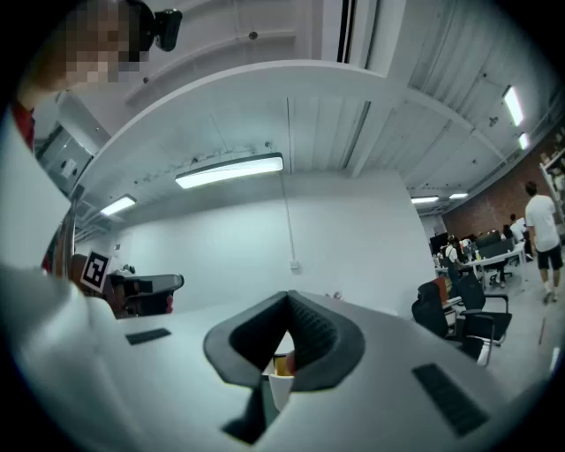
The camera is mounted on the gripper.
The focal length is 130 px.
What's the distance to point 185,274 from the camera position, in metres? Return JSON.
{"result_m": 1.44}
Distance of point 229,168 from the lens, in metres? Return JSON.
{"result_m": 1.18}
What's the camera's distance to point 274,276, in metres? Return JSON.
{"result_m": 1.41}
